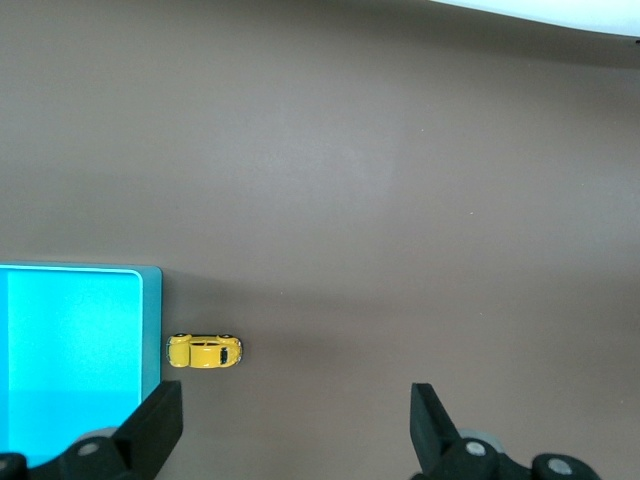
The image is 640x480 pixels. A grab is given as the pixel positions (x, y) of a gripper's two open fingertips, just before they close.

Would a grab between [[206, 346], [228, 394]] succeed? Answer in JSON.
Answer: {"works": false, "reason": "finger_hits_object"}

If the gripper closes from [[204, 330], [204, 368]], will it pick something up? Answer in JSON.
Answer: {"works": true}

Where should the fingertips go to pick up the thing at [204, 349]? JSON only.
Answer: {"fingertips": [[201, 374], [206, 322]]}

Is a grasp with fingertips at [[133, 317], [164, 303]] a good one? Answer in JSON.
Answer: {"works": true}

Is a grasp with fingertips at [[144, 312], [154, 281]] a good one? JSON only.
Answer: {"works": false, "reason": "too_narrow"}

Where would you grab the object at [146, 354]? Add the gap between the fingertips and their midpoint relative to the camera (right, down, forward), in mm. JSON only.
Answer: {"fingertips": [[131, 330], [166, 327]], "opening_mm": 46, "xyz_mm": [-237, 116, 526]}

